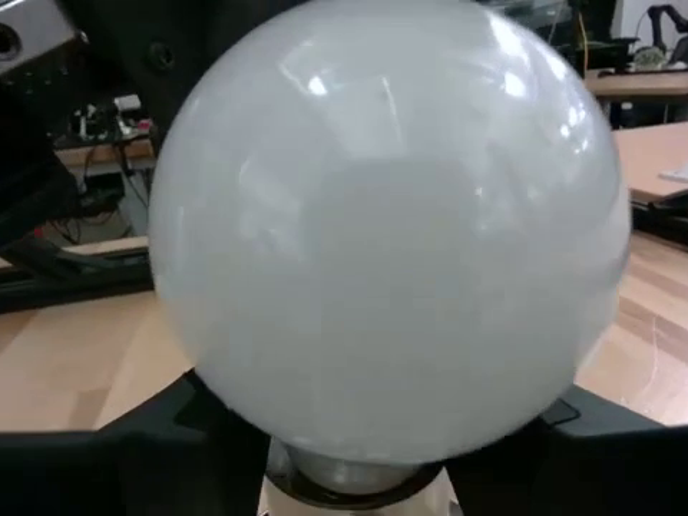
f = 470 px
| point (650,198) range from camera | 0.495 m |
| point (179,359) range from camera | 0.281 m |
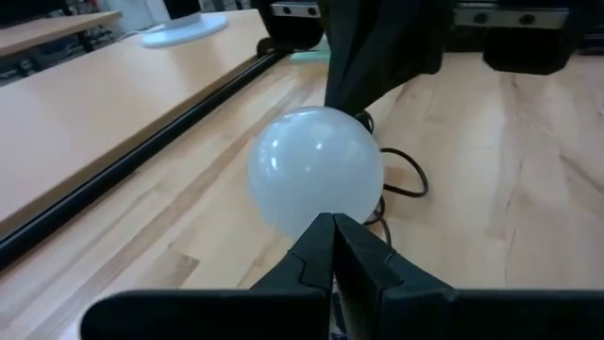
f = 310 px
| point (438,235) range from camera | 0.253 m |
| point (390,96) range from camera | 0.456 m |
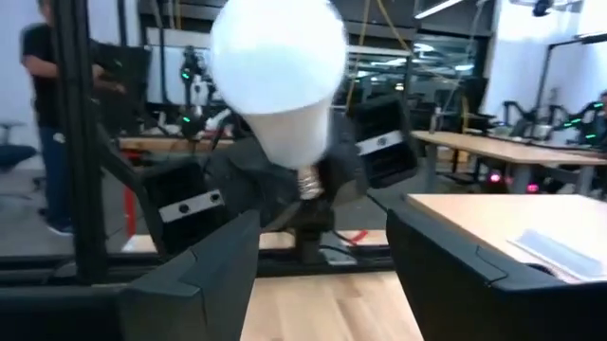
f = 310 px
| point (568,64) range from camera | 3.350 m |
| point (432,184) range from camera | 3.727 m |
